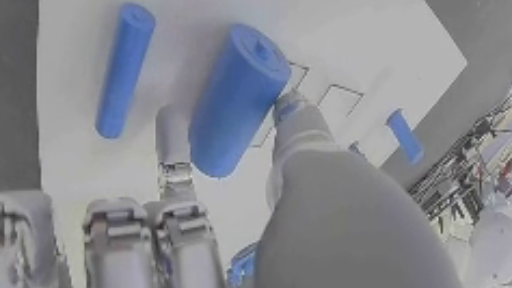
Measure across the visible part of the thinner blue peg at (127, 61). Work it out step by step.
Physical span ≈ 5.0 cm
Opposite edges: (112, 137), (139, 5)
Apparent span = √((139 - 112)² + (137 - 5)²) = 135 px
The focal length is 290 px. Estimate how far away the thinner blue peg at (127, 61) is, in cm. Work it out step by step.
Distance = focal length × physical span / apparent span = 290 × 5.0 / 135 = 10.7 cm
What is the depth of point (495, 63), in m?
0.347
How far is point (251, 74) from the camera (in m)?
0.116
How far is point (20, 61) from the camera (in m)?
0.100
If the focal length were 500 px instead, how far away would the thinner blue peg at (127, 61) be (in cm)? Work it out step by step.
Distance = focal length × physical span / apparent span = 500 × 5.0 / 135 = 18.5 cm
